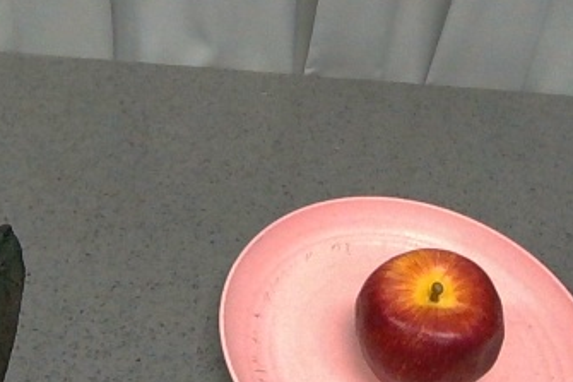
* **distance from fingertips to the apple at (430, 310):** 11.3 in
